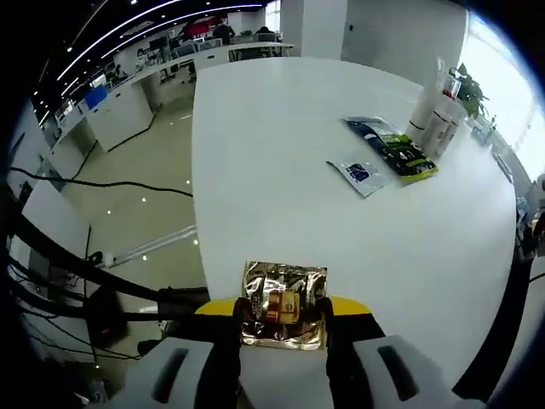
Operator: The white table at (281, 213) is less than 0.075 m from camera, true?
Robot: no
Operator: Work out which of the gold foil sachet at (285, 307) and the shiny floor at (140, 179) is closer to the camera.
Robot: the gold foil sachet
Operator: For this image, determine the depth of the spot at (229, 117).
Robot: ~0.258 m
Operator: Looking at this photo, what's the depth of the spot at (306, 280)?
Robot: ~0.127 m
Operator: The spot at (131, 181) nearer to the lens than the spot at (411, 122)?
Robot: no
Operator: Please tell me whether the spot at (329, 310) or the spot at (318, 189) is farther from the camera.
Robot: the spot at (318, 189)
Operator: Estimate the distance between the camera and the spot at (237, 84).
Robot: ~0.361 m
